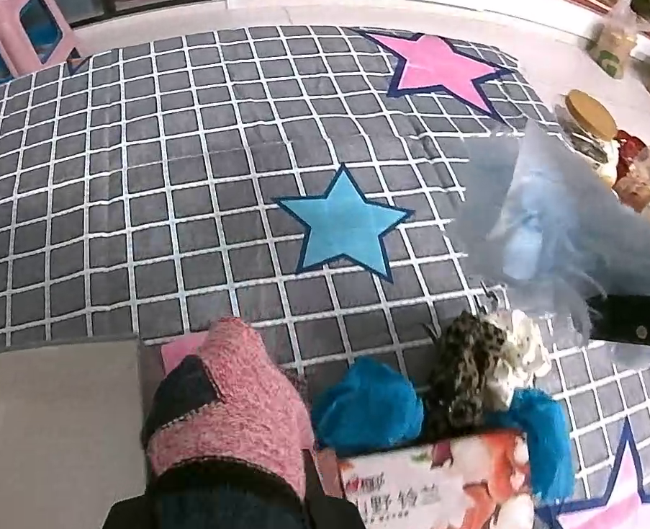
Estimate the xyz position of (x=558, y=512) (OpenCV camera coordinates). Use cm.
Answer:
(22.5, 20.2, 31.4)

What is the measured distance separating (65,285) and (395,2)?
1833 millimetres

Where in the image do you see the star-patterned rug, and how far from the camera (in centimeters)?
(214, 150), 44.6 centimeters

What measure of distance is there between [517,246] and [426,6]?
1.969 meters

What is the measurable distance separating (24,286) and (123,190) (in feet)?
0.446

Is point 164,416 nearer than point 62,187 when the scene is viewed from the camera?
Yes

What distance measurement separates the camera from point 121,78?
0.484 meters

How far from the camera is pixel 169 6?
1.456 meters

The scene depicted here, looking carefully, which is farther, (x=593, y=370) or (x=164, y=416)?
(x=593, y=370)

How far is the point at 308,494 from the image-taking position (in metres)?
0.088

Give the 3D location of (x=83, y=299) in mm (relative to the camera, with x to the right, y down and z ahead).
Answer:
(-209, 25, 343)

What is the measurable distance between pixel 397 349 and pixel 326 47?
1.326 feet

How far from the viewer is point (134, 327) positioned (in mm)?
339

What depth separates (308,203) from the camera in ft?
1.399

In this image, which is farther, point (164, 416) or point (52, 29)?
point (52, 29)

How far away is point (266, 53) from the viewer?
0.527 metres

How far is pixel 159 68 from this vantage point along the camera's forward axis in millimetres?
495

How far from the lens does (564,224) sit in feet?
0.442
